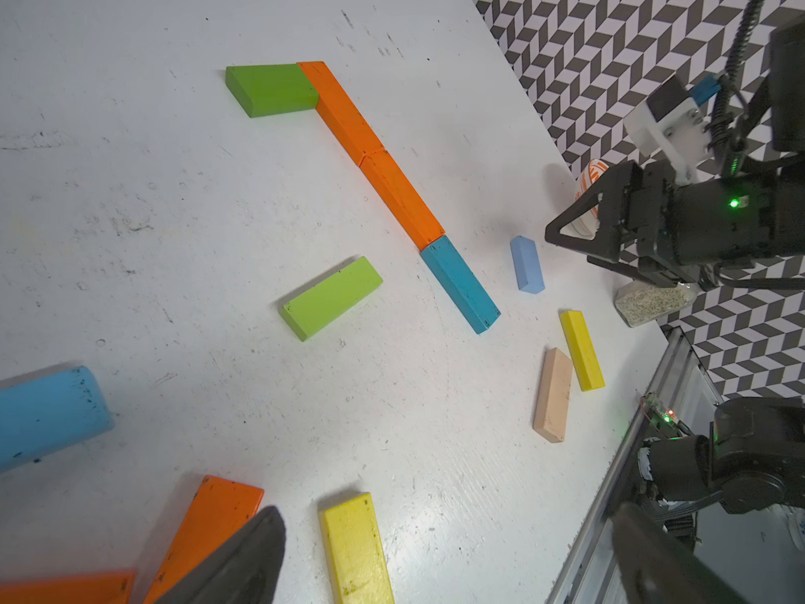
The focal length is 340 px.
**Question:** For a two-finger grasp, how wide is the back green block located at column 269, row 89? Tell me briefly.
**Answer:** My estimate is 3.8 cm.

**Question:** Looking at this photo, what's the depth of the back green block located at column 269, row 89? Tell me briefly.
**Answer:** The back green block located at column 269, row 89 sits about 26.3 cm away.

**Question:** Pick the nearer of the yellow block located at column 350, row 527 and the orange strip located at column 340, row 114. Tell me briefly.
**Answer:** Pretty sure it's the yellow block.

